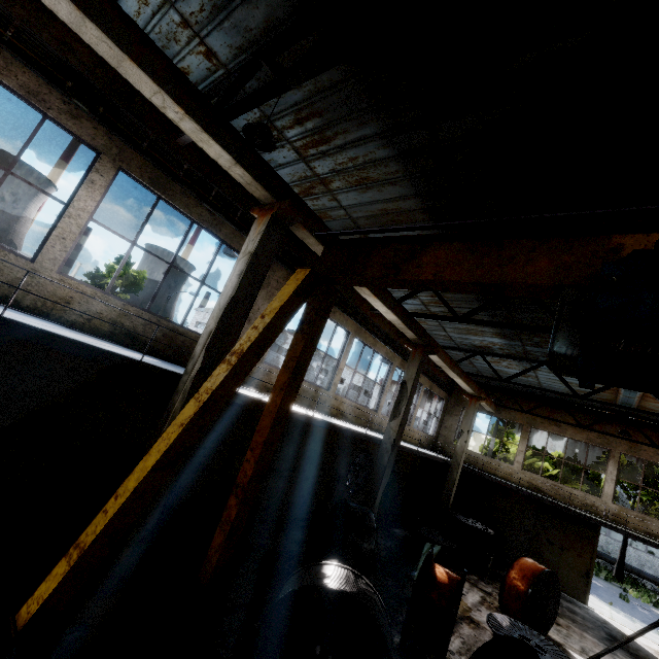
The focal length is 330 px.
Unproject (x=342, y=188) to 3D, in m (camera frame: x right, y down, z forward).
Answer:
(0.32, -3.53, 8.28)

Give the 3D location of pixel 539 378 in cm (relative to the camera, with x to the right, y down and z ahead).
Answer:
(1097, 256, 1725)

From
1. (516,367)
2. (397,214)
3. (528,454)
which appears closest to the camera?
(397,214)

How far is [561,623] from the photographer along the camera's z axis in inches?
497

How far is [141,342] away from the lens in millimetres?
7871

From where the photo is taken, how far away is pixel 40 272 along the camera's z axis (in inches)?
251

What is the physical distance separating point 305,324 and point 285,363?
773 mm

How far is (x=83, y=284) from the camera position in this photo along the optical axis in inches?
274

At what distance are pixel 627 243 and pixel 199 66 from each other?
7517 millimetres

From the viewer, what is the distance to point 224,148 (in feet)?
18.3

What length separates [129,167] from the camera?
7.20 meters

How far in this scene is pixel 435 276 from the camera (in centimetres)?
425

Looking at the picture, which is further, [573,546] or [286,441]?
[573,546]

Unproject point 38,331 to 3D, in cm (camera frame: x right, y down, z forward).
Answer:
(-402, 2, 455)

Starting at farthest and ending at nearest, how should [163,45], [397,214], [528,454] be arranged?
1. [528,454]
2. [397,214]
3. [163,45]

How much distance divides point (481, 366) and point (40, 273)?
1914 centimetres

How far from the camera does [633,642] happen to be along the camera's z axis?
13602 mm

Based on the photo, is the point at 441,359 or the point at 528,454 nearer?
the point at 441,359

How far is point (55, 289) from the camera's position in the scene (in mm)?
6559

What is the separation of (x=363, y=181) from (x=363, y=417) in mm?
10876

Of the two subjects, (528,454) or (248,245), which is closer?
(248,245)

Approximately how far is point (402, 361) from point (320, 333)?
12.5 m

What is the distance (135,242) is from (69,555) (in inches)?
237
